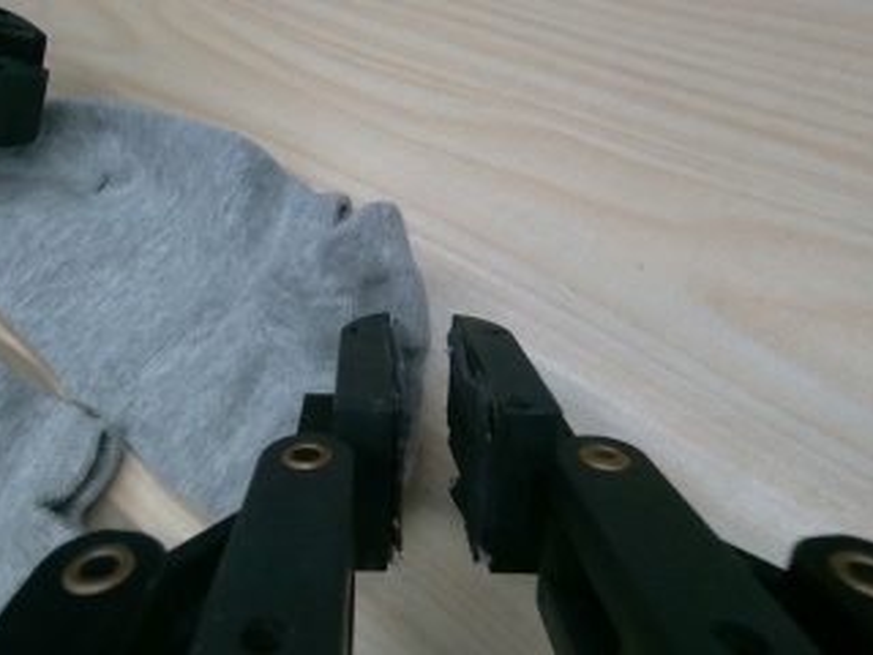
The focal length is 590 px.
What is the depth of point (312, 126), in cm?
17.6
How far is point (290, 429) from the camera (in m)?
0.119
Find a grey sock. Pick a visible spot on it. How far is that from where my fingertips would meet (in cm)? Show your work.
Where the fingertips would meet: pixel (416, 372), depth ≈ 11.2 cm
Grey sock: pixel (181, 274), depth ≈ 15.2 cm
Forward = object depth − fingertip depth = 15.2 − 11.2 = 4.0 cm
Right of the fingertips ≈ -5.7 cm
Down from the fingertips ≈ -2.2 cm
Distance = √(forward² + right² + down²) = √(4.0² + (-5.7)² + (-2.2)²) = 7.3 cm
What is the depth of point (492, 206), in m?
0.152
